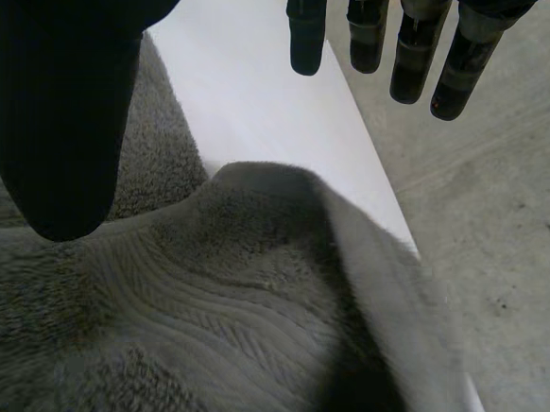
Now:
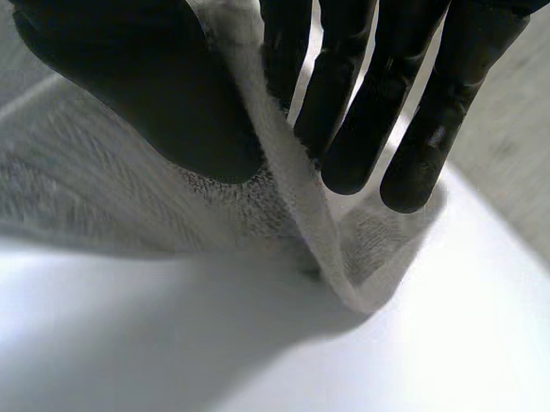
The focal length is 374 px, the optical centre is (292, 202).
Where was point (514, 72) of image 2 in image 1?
[536, 233]
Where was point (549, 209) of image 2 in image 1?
[527, 393]
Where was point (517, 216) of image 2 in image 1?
[489, 385]
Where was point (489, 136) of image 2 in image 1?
[488, 286]
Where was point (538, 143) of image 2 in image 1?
[537, 316]
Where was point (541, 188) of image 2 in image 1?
[526, 366]
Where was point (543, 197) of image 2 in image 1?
[524, 377]
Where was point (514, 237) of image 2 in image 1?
[479, 407]
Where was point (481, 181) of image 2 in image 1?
[464, 330]
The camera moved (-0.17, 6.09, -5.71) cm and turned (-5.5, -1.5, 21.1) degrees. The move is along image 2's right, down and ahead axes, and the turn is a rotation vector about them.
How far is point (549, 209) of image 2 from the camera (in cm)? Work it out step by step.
Match in image 1: (527, 393)
Lens distortion: small
Corrected for the turn = (527, 393) rotated by (5.5, 1.5, -21.1) degrees = (579, 258)
Shift in y = 258 − 209 = 49 px
Pixels from centre = 258 − 202 = 56 px
Depth = (focal length × move down − pixels from centre × move ahead) / shift = (374 × 6.09 − 56 × (-5.71)) / 49 = (2277.66 − (-319.76)) / 49 = 2597.42 / 49 = 53.0 cm
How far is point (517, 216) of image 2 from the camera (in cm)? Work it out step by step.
Match in image 1: (489, 385)
Lens distortion: small
Corrected for the turn = (489, 385) rotated by (5.5, 1.5, -21.1) degrees = (541, 264)
Shift in y = 264 − 216 = 48 px
Pixels from centre = 264 − 202 = 62 px
Depth = (focal length × move down − pixels from centre × move ahead) / shift = (374 × 6.09 − 62 × (-5.71)) / 48 = (2277.66 − (-354.02)) / 48 = 2631.68 / 48 = 54.8 cm
